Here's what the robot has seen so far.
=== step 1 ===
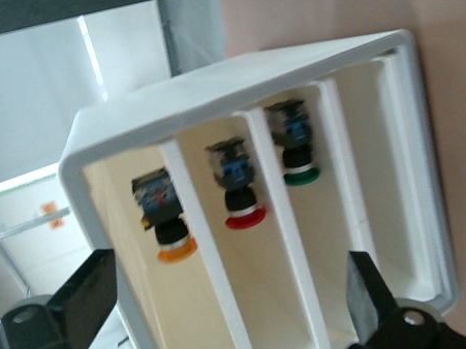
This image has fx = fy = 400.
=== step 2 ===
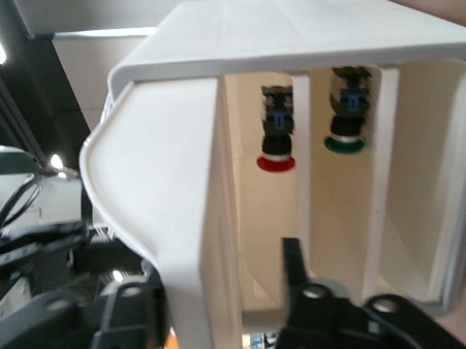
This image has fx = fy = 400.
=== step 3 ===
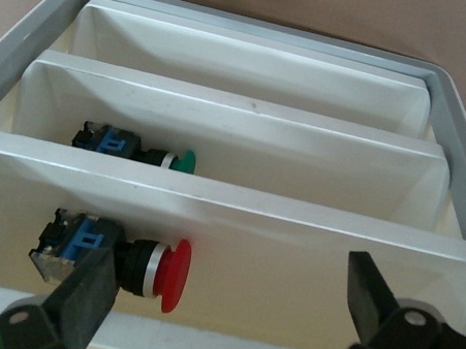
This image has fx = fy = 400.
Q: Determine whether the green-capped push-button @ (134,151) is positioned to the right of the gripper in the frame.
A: no
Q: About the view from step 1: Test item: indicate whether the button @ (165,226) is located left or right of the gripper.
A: left
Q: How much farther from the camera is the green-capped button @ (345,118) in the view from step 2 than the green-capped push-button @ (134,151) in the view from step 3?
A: 10.8 centimetres
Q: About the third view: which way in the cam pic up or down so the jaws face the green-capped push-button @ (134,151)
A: up
